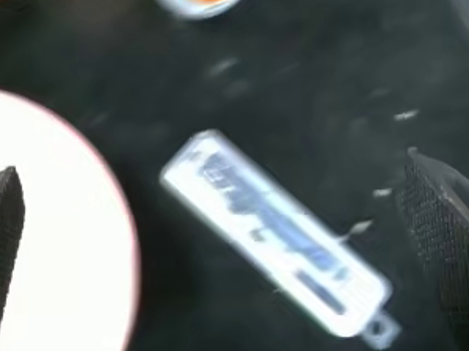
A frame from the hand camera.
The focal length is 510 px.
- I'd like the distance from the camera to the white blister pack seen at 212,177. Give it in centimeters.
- The white blister pack seen at 212,177 sits 26.0 cm from the camera.
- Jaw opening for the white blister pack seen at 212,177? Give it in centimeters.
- The physical width of the white blister pack seen at 212,177 comes out to 4.0 cm.
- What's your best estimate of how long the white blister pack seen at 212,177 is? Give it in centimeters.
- Measured along its longest side, the white blister pack seen at 212,177 is about 14.6 cm.
